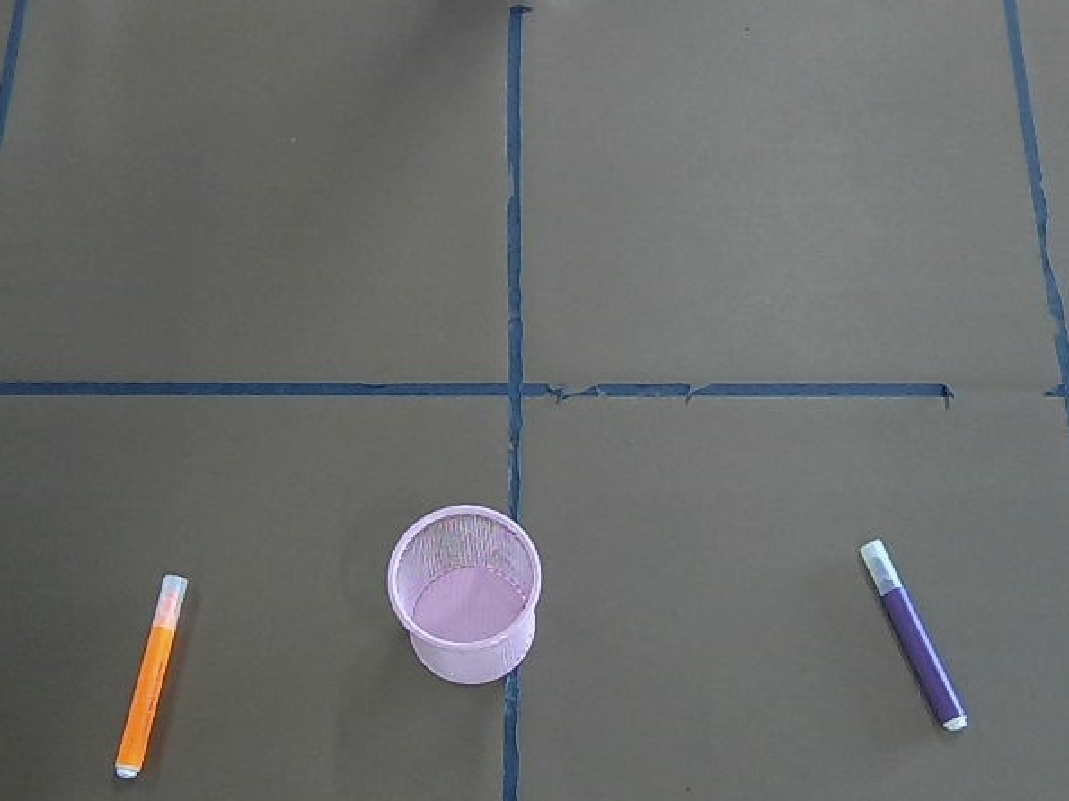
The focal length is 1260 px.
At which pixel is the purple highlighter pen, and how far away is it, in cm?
(911, 634), 82.7 cm
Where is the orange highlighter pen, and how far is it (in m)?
(142, 710), 0.804 m
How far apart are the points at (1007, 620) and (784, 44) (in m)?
0.501
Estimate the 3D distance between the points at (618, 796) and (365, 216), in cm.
46.9
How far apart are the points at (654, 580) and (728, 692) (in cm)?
9.0
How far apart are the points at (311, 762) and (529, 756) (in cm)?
13.9
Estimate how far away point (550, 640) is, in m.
0.829
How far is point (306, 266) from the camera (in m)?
0.934
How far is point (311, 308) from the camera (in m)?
0.925
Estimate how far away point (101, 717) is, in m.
0.814
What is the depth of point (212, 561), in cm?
85.3
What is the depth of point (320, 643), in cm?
83.0
